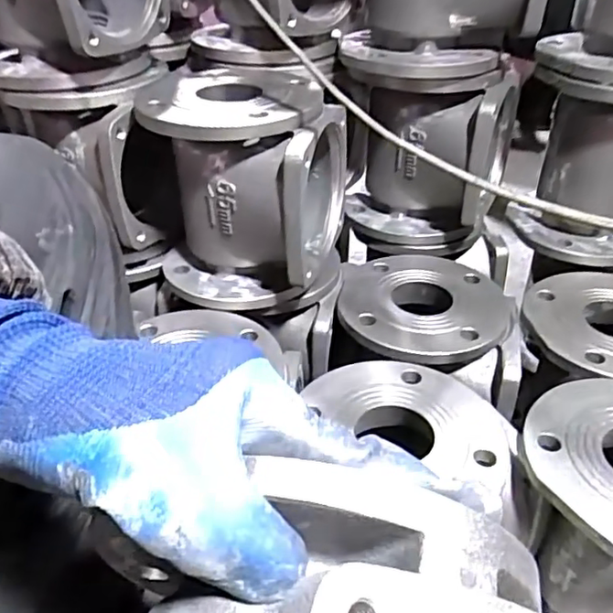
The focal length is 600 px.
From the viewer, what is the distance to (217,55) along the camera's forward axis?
680mm

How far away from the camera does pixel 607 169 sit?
648mm

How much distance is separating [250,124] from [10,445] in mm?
399

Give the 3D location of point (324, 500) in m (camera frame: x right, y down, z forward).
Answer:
(0.005, 0.059, 0.185)

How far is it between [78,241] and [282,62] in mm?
428

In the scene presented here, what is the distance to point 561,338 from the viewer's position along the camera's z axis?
0.592 metres

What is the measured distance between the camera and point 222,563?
0.177m

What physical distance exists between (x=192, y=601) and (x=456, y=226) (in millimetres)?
605

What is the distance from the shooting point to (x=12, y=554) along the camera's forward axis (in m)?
0.389

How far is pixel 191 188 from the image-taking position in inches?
23.59

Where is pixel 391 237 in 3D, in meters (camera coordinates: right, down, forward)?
(0.102, -0.084, 0.732)

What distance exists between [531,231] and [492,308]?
14.6 cm

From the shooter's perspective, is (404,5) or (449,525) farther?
(404,5)

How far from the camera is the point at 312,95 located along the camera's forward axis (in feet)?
1.887

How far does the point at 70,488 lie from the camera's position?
176 mm

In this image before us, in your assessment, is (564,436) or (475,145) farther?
(475,145)

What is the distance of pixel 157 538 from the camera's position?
170mm

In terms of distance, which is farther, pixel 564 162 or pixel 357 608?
pixel 564 162

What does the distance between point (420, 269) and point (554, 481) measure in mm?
289

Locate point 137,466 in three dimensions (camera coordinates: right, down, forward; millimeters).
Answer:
(-47, 45, 169)

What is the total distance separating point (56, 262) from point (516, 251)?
0.895 m

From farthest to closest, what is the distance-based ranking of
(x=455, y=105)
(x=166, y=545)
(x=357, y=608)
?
(x=455, y=105), (x=166, y=545), (x=357, y=608)

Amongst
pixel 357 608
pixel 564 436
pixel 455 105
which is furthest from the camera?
pixel 455 105
